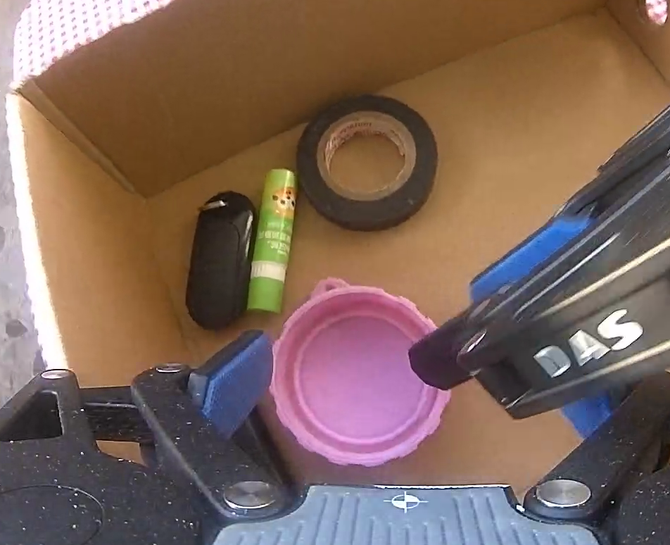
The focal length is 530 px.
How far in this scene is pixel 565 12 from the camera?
0.818 feet

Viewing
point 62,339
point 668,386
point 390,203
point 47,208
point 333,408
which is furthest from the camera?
point 390,203

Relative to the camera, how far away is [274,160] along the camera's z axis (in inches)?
9.92

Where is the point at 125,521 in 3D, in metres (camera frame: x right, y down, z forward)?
(-0.027, 0.032, 0.058)

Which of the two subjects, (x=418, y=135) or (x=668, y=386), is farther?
(x=418, y=135)

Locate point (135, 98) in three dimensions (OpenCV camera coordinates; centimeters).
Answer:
(-8.1, -6.7, 19.1)

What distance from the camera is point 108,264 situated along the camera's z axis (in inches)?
7.21

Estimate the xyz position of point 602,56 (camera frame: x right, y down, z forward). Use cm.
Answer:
(14.6, -11.8, 24.6)

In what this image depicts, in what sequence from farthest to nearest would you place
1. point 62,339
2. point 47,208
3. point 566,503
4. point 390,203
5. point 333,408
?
point 390,203, point 333,408, point 47,208, point 62,339, point 566,503

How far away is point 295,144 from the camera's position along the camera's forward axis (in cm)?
25.2

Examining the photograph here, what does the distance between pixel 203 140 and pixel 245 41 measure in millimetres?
59

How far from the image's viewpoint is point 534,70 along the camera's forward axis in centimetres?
24.8

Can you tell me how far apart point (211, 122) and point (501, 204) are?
138 mm

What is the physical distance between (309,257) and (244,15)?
0.110 m

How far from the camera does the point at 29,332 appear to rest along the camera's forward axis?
0.770 metres

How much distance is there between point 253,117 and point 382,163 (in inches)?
2.55

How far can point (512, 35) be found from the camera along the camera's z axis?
0.252 metres

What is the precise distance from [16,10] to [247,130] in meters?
1.138

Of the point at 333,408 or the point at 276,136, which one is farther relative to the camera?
the point at 276,136

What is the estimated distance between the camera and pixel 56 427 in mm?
86

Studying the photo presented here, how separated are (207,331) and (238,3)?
141 millimetres

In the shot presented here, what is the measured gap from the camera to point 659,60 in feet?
0.777

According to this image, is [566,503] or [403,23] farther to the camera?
[403,23]
